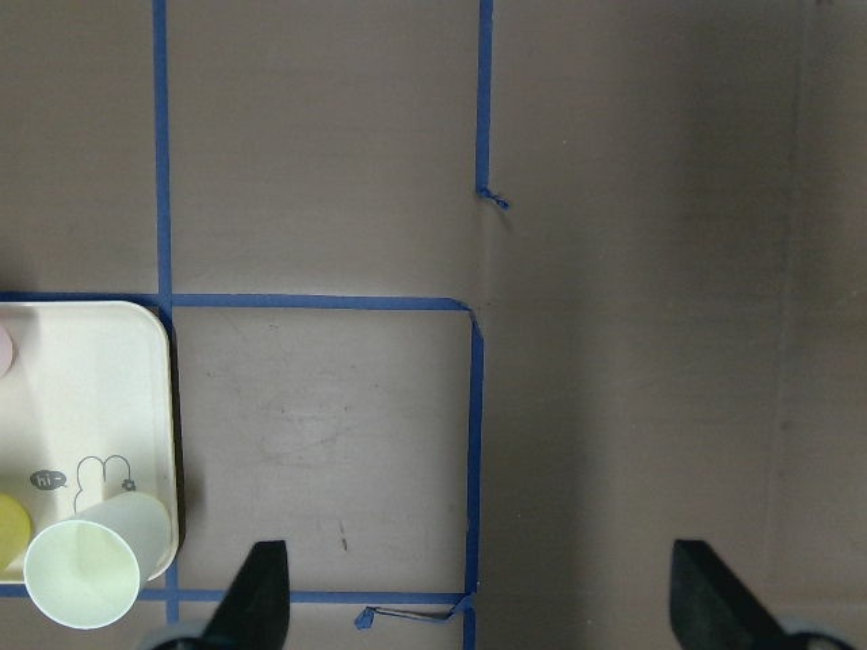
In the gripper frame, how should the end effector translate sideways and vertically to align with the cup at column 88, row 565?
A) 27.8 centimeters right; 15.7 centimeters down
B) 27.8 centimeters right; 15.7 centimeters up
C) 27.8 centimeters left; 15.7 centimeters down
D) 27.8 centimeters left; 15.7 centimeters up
C
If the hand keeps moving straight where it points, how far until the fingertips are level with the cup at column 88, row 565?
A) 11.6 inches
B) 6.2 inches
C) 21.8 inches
A
